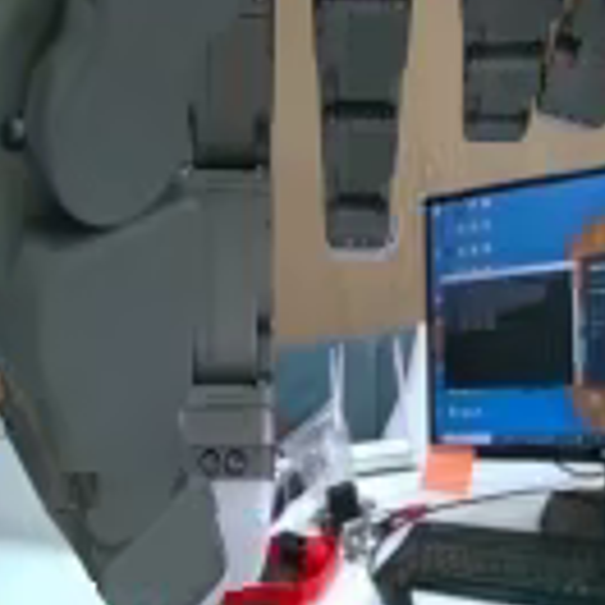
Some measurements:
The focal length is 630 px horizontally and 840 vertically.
Of the two, the spot at pixel (387, 309) and the spot at pixel (368, 492), the one nearest the camera is the spot at pixel (368, 492).
Of the two, the spot at pixel (355, 588) and the spot at pixel (543, 148), the one nearest the camera is the spot at pixel (355, 588).
The additional distance from the camera to the spot at pixel (501, 506), beyond the spot at pixel (552, 543), is 18.3 cm.
The camera sees the spot at pixel (575, 199) at a depth of 92.5 cm.
The spot at pixel (575, 199) and the spot at pixel (501, 506) are 38.4 cm apart.
